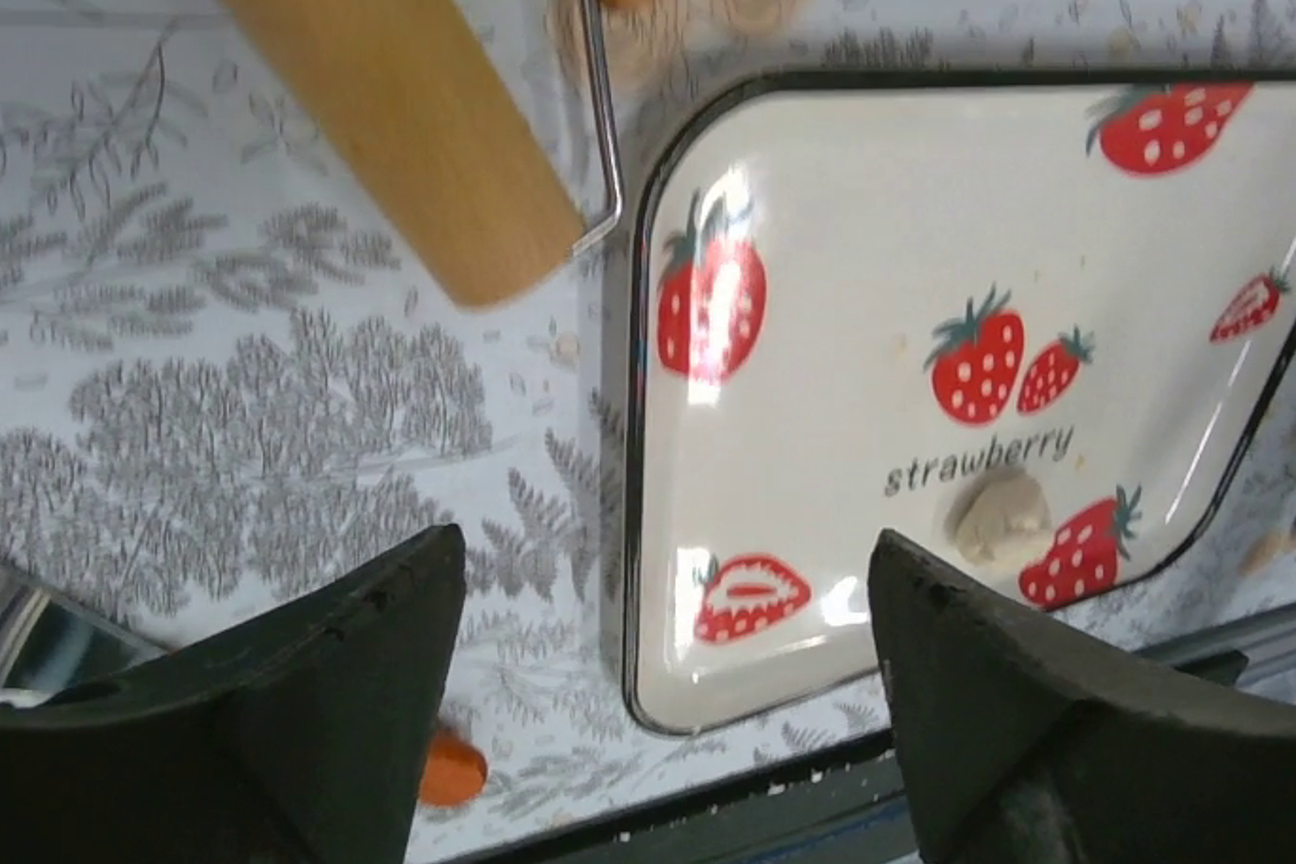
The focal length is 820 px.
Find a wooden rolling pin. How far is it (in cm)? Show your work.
Pixel: (407, 121)
Endpoints: (338, 156), (481, 46)
Apparent span = sqrt((481 - 338)^2 + (156 - 46)^2) = 180 px
Real span: about 3.8 cm
Depth = focal length * real span / apparent span = 820 * 3.8 / 180 = 17.3 cm
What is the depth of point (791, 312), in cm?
27.7
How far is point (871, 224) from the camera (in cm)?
27.1
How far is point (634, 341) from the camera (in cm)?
24.8
